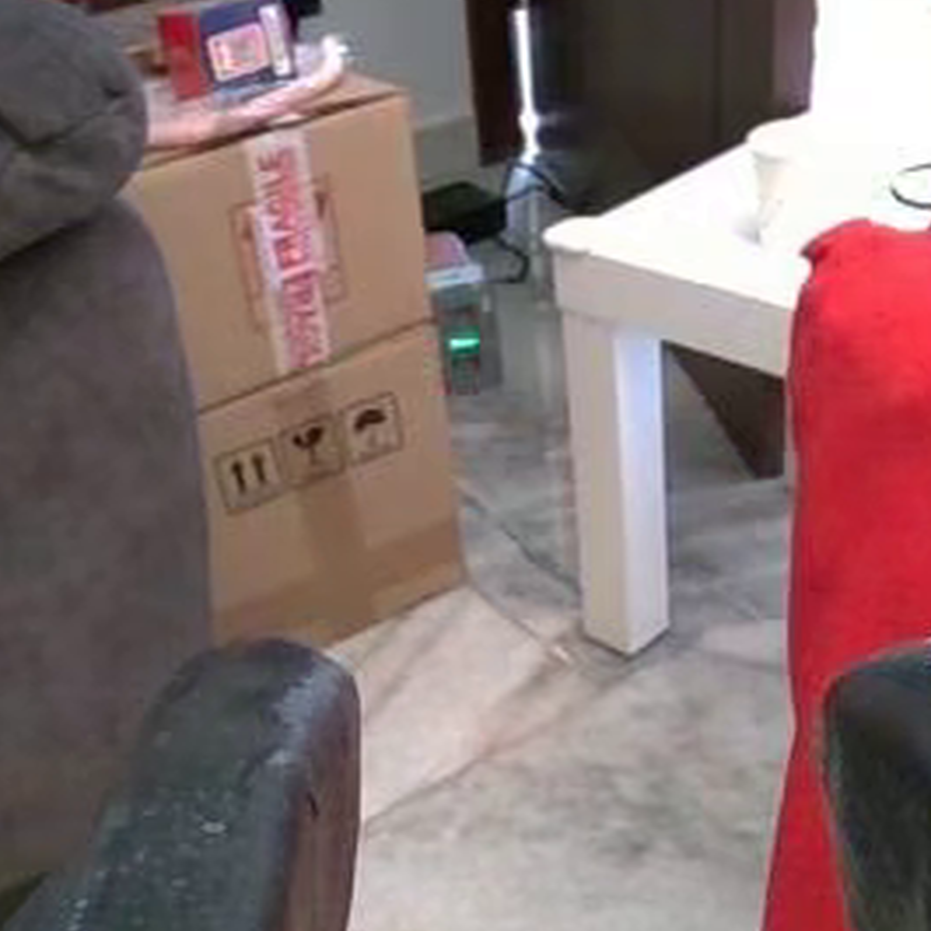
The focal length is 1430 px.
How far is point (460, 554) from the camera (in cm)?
109.8
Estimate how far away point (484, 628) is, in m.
1.068
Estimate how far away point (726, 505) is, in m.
1.170
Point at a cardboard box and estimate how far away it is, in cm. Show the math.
Pixel: (334, 533)
Edges: (322, 372), (341, 634)
Apparent size = √((341 - 322)² + (634 - 372)²) = 263 px
True size ≈ 19.8 cm
Depth = focal length × true size / apparent size = 1430 × 19.8 / 263 = 107.7 cm
